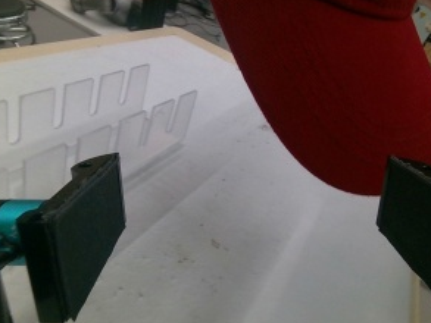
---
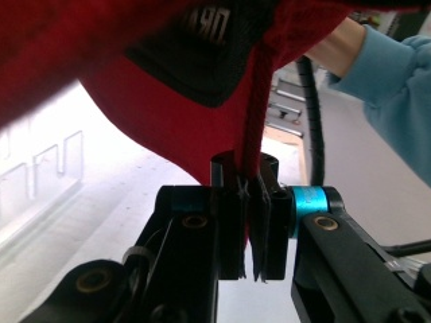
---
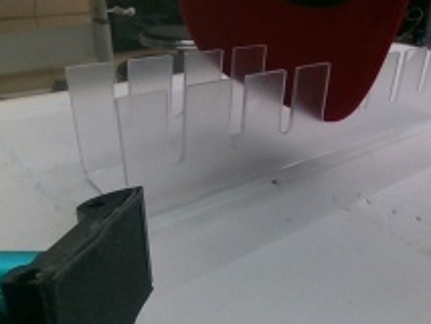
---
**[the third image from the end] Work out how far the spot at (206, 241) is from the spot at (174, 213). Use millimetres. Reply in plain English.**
38 mm or so.

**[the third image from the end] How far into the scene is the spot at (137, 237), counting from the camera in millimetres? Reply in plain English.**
Its depth is about 250 mm.

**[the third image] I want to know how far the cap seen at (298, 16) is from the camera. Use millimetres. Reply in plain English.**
Estimated at 278 mm.

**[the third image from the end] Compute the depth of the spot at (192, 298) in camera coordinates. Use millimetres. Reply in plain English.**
Around 224 mm.

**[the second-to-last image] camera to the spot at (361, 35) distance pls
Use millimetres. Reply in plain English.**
Roughly 246 mm from the viewpoint.

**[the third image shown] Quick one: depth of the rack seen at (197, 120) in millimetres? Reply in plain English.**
It's 238 mm away.

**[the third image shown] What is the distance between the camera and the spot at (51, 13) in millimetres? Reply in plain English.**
Somewhere near 2318 mm.

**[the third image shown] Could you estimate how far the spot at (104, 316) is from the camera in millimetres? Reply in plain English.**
I'd say 78 mm.

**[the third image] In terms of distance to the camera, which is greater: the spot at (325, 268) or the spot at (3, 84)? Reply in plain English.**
The spot at (3, 84) is deeper.

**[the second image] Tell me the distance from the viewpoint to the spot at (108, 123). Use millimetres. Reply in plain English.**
About 476 mm.

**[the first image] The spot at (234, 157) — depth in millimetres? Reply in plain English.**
About 372 mm from the camera.

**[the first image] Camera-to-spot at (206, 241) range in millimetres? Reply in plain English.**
I'd say 266 mm.

